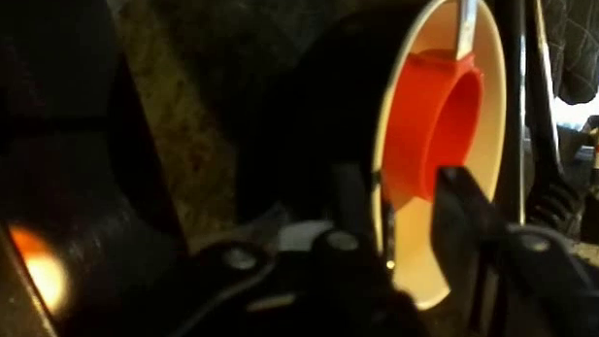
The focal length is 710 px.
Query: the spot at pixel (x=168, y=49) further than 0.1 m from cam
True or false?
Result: true
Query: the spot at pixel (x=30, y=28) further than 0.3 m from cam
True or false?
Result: false
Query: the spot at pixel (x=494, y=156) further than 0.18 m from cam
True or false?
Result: true
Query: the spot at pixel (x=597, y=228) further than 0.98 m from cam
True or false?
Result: false
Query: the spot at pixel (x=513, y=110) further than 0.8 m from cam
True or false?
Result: false
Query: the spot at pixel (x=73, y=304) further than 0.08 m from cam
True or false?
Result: true
